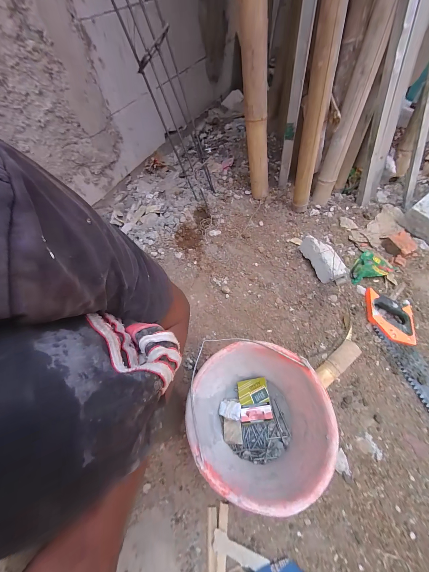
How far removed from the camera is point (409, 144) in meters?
0.762

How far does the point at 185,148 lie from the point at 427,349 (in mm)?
1189

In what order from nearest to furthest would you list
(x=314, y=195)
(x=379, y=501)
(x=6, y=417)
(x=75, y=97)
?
1. (x=6, y=417)
2. (x=379, y=501)
3. (x=75, y=97)
4. (x=314, y=195)

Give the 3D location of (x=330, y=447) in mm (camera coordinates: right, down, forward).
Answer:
(175, 243, 326)

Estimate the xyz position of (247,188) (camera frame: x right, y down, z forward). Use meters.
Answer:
(0.129, -0.377, 0.836)

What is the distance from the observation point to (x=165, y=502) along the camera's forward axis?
0.408 meters

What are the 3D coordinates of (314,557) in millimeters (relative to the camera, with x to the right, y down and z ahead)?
(180, 486, 388)

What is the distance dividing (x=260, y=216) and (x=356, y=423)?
64.4 centimetres

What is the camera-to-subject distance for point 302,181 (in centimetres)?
70.7

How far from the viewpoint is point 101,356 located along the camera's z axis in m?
0.135

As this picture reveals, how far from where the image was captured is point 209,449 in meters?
0.367

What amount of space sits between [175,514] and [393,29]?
1.146m

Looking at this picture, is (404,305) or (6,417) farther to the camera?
(404,305)

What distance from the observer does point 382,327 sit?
0.570 meters

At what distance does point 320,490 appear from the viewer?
29.5 centimetres

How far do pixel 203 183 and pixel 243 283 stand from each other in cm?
45.5

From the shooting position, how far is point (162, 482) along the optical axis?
427 millimetres

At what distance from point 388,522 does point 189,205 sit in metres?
0.931

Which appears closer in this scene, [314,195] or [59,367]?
[59,367]

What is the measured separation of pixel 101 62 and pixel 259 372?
0.940 m

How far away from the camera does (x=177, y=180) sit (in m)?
0.874

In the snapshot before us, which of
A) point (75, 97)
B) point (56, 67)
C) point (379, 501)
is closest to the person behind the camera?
point (379, 501)

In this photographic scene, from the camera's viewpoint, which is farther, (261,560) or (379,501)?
(379,501)
